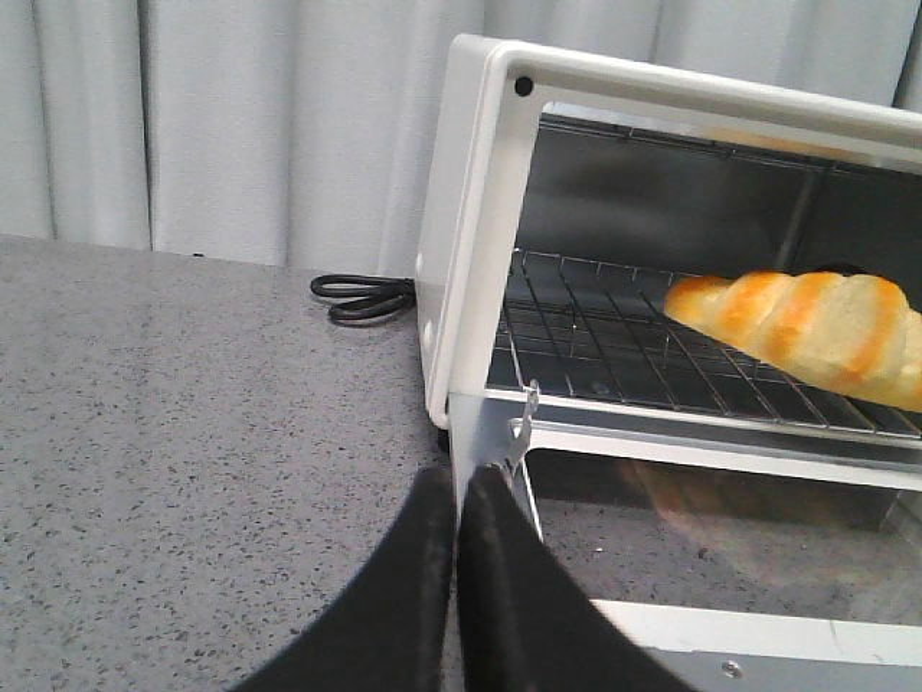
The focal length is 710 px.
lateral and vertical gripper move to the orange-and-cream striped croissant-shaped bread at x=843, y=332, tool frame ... Right: 0.18 m and down: 0.05 m
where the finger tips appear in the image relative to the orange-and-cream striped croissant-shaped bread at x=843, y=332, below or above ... Below
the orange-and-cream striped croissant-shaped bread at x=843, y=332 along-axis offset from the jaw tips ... 0.21 m
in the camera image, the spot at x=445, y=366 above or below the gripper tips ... Above
